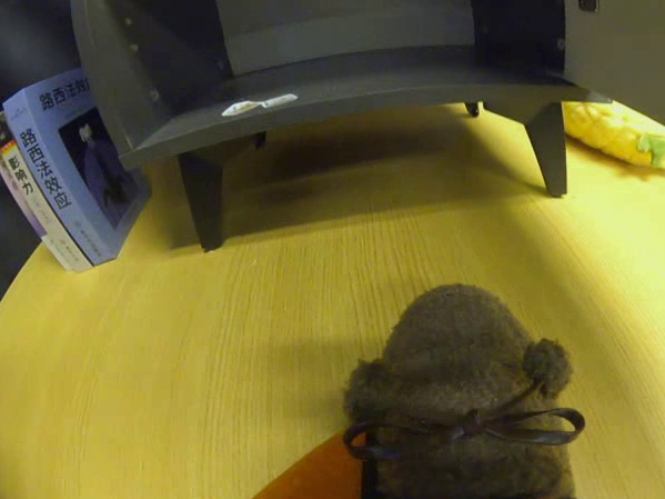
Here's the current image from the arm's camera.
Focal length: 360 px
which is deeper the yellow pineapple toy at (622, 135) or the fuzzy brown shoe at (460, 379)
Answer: the yellow pineapple toy
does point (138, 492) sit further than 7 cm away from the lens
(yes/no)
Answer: yes
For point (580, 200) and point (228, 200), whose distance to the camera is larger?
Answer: point (228, 200)
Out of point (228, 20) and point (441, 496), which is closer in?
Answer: point (441, 496)
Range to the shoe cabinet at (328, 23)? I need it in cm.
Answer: ~39.2 cm
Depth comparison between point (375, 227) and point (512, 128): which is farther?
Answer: point (512, 128)
